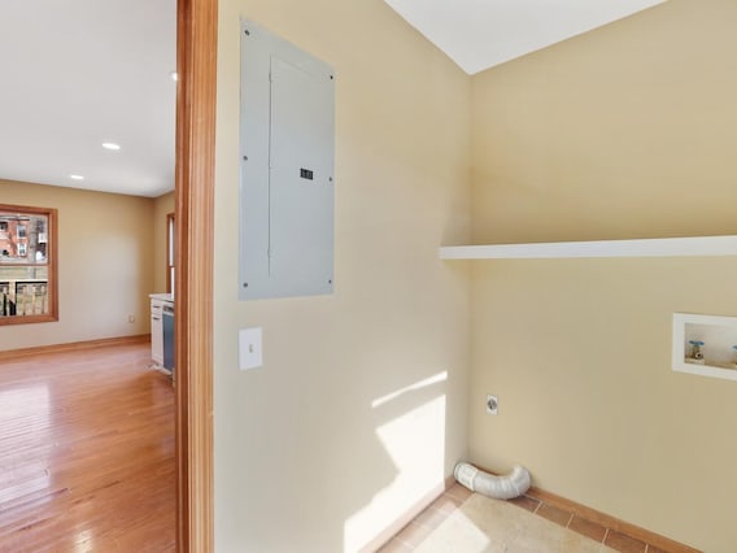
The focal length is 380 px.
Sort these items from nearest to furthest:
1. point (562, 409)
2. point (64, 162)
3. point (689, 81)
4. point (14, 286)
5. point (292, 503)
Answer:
1. point (292, 503)
2. point (689, 81)
3. point (562, 409)
4. point (64, 162)
5. point (14, 286)

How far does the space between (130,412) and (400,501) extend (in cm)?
274

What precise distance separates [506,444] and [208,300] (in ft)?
6.14

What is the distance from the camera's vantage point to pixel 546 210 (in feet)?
6.68

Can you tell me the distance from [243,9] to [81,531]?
243 cm

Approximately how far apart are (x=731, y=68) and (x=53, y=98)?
13.0ft

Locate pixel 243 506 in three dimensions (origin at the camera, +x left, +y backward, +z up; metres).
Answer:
(0.40, -1.22, -0.73)

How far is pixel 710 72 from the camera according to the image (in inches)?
62.7

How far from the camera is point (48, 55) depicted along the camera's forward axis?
2213 mm

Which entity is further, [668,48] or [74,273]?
[74,273]

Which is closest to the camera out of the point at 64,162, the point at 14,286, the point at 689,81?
the point at 689,81

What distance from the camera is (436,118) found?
2016 millimetres

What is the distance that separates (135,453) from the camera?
8.74 ft

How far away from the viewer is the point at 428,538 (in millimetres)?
1785

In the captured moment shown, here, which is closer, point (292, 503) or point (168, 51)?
point (292, 503)

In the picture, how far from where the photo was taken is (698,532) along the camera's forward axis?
1.63 m

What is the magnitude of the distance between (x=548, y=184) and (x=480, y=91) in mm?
719

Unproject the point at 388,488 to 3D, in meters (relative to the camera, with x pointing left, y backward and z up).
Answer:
(-0.09, -1.78, -0.99)

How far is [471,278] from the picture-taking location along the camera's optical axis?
229 centimetres

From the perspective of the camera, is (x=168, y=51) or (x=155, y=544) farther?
(x=168, y=51)

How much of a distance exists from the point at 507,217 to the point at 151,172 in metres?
4.64

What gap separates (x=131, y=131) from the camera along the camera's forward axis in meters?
3.46

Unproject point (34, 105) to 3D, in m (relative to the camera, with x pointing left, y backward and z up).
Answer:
(2.50, -2.89, 1.28)
